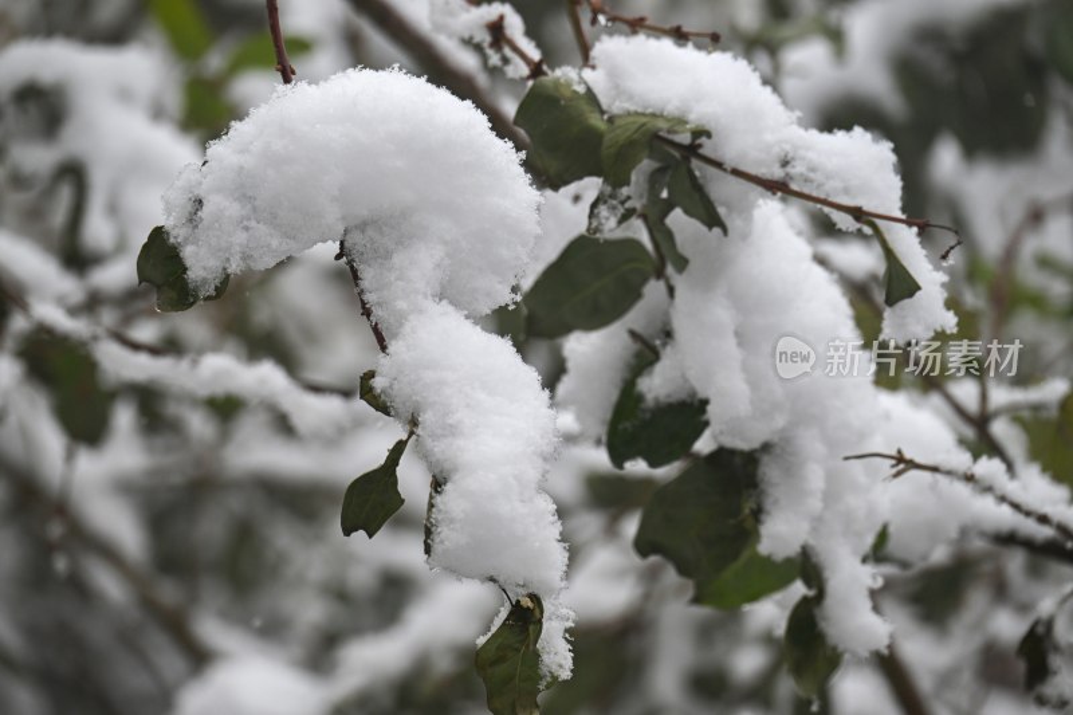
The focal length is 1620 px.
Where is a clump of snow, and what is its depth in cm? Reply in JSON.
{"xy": [762, 310], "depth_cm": 48.3}
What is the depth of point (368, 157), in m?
0.400
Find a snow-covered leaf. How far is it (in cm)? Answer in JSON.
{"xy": [702, 517], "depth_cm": 47.8}
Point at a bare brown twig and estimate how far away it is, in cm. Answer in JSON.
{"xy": [798, 193], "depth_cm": 43.8}
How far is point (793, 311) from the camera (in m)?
0.484
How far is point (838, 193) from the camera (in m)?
0.443
